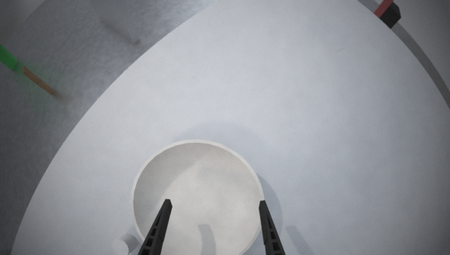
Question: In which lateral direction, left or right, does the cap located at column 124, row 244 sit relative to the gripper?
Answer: left

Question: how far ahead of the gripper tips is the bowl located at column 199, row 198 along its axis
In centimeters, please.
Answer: About 2.3cm along the axis.

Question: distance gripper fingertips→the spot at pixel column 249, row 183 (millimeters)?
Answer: The spot at pixel column 249, row 183 is 41mm away.

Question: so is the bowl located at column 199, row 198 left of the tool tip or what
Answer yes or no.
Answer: yes

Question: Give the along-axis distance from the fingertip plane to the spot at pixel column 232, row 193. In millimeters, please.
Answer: 28mm.

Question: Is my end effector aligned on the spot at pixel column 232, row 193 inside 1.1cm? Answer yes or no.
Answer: no

